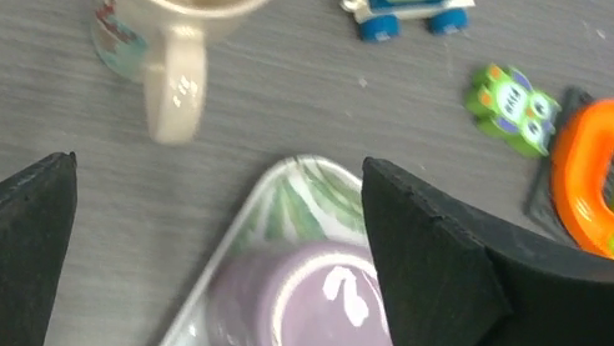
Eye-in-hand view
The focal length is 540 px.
### Where, left or right, would the handle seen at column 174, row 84 be in a left-right mirrored copy of the picture?
right

### Scanning sideways across the image, starting from which edge, right or left, would the handle turn up sooner?
left

